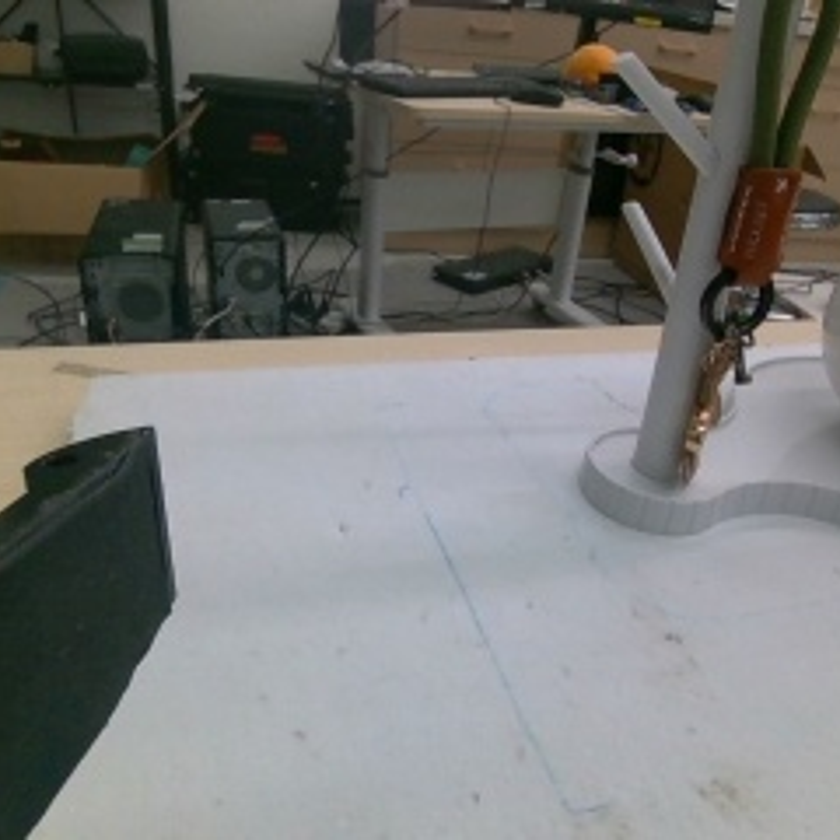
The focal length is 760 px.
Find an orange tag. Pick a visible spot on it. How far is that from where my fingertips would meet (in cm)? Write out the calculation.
Where the fingertips would meet: at (520, 469), depth ≈ 11.4 cm
Orange tag: at (750, 250), depth ≈ 24.7 cm
Ahead = object depth - fingertip depth = 24.7 - 11.4 = 13.3 cm
Right of the fingertips ≈ 8.7 cm
Down from the fingertips ≈ -6.3 cm
Total distance = sqrt(ahead^2 + right^2 + down^2) = sqrt(13.3^2 + 8.7^2 + (-6.3)^2) = 17.1 cm
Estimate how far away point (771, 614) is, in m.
0.261
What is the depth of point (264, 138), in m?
2.530
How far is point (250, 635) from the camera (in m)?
0.232
